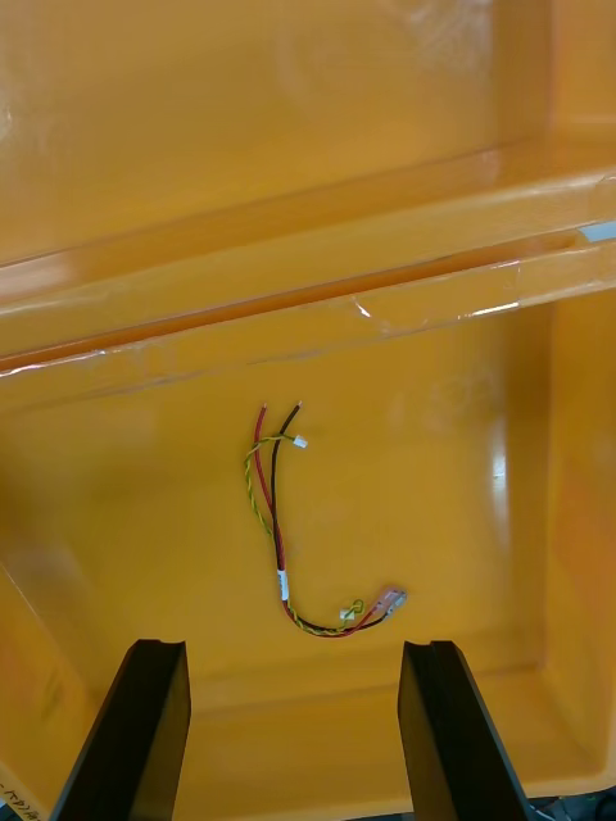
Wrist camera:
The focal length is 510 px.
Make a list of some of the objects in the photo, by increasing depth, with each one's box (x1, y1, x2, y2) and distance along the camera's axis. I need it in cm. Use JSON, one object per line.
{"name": "yellow plastic bin", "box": [0, 0, 616, 821], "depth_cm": 14.1}
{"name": "wire harness", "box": [244, 403, 407, 639], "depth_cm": 30.1}

